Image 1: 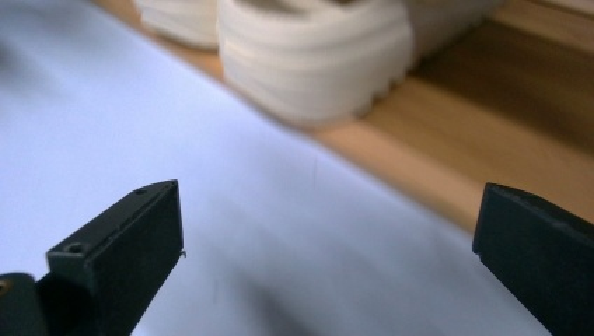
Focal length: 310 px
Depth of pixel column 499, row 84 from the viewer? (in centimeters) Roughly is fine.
18 cm, roughly.
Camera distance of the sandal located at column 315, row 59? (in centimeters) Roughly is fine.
Around 14 cm.
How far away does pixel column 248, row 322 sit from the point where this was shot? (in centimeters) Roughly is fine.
Approximately 11 cm.
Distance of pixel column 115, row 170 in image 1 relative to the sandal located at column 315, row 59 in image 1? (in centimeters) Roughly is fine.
Roughly 12 cm in a straight line.
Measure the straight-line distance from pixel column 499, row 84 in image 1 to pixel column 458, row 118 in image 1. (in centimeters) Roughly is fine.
4 cm or so.
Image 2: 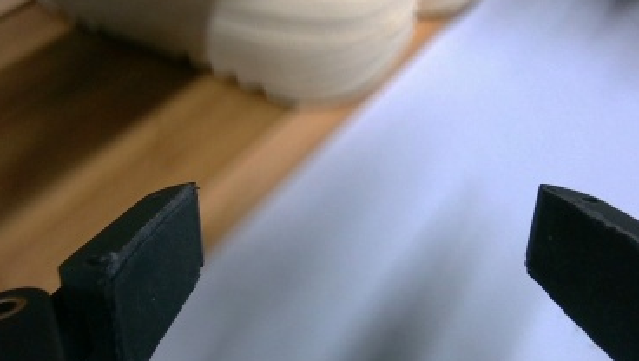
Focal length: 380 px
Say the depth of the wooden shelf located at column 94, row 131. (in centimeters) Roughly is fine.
The wooden shelf located at column 94, row 131 sits about 19 cm away.
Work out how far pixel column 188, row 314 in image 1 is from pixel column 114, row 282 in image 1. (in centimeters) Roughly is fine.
Estimated: 7 cm.
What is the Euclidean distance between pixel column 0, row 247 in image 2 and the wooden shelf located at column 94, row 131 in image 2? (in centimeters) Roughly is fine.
Just about 6 cm.
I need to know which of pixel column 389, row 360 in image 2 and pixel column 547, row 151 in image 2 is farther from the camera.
Pixel column 547, row 151 in image 2, I'd say.
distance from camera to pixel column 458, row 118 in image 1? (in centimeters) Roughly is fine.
I'd estimate 17 cm.
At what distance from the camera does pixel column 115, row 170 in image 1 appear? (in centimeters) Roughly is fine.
About 16 cm from the camera.
